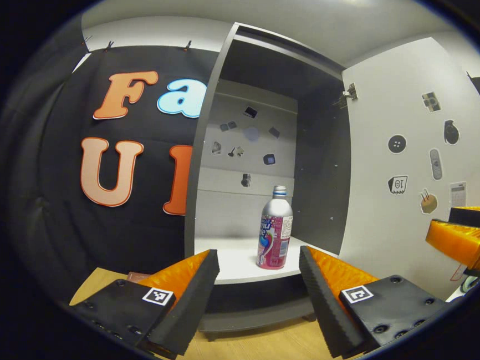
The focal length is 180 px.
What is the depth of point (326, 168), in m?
0.485
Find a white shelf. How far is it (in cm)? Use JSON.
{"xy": [236, 262], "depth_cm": 33.3}
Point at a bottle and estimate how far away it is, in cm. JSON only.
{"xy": [275, 229], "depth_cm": 32.5}
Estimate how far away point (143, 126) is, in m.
0.602
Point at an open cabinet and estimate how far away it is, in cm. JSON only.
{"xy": [213, 151], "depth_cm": 55.4}
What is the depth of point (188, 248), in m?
0.227
